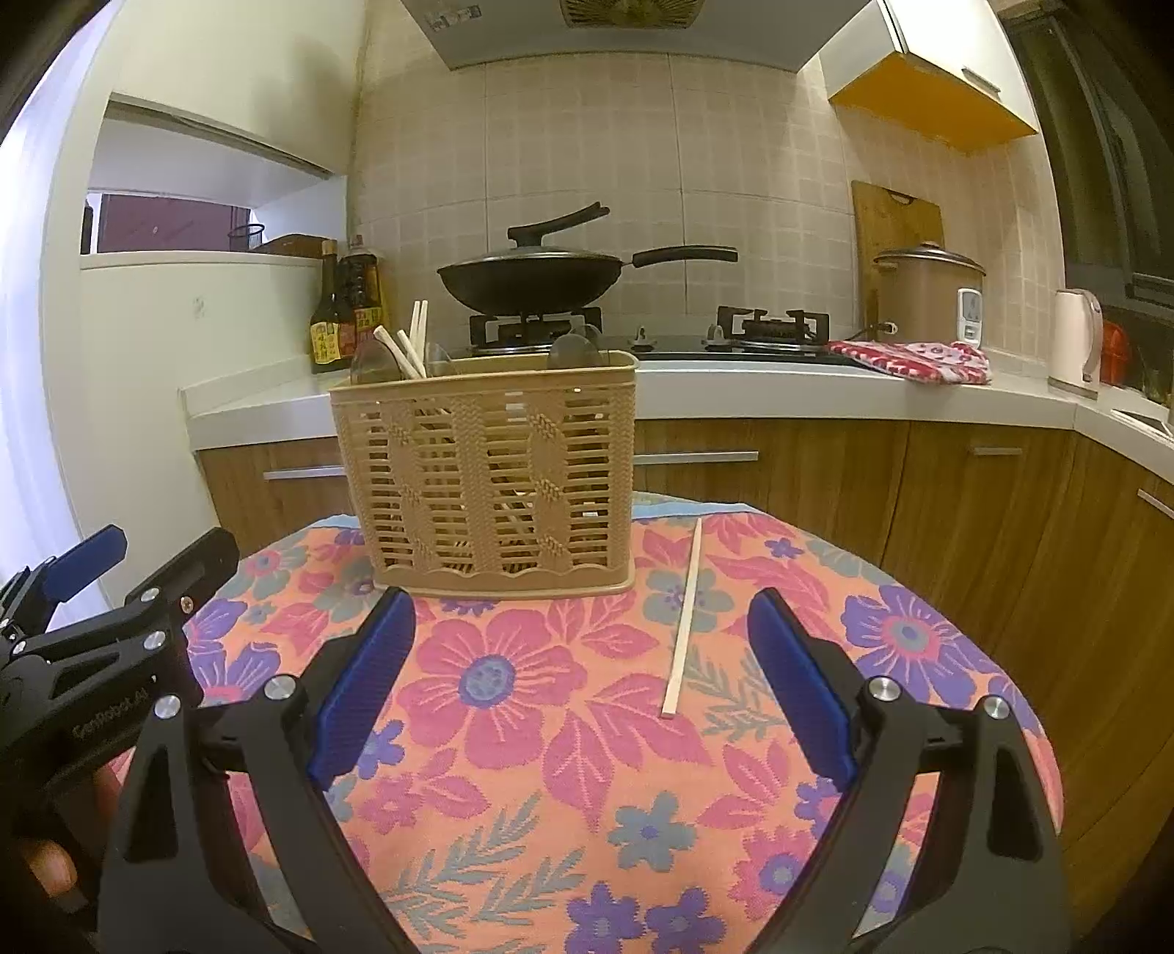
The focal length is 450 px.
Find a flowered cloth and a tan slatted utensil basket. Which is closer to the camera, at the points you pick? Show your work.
Flowered cloth: at (523, 803), depth ≈ 15.0 cm
Tan slatted utensil basket: at (491, 478), depth ≈ 25.5 cm
Compare the depths: 15.0 < 25.5
Closer to the camera: flowered cloth
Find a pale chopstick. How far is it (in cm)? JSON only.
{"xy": [695, 551], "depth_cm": 32.2}
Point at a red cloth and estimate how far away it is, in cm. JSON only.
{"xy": [963, 369], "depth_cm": 43.6}
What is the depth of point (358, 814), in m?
0.134
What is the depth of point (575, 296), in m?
0.667
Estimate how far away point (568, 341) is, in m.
0.230
